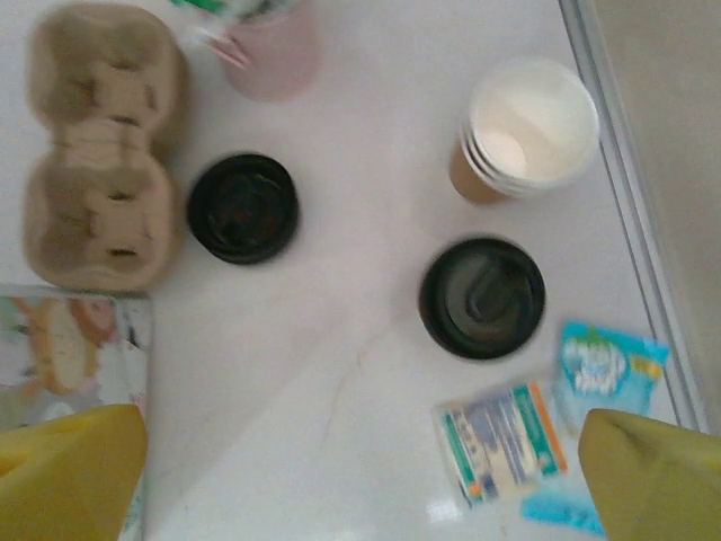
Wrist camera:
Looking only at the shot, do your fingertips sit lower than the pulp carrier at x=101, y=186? Yes.
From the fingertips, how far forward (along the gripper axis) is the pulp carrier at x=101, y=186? Around 27.0cm to go.
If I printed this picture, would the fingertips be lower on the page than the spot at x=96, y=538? No.
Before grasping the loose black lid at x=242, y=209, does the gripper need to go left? Yes
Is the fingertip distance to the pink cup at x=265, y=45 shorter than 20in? Yes
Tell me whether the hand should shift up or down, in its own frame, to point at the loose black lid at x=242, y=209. Go down.
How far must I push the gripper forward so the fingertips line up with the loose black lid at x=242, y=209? Looks like 28.4cm.
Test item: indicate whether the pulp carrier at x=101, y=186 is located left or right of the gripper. That's left.
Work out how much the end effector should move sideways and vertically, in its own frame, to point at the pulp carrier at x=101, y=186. Move 20.7cm to the left and 2.5cm down.
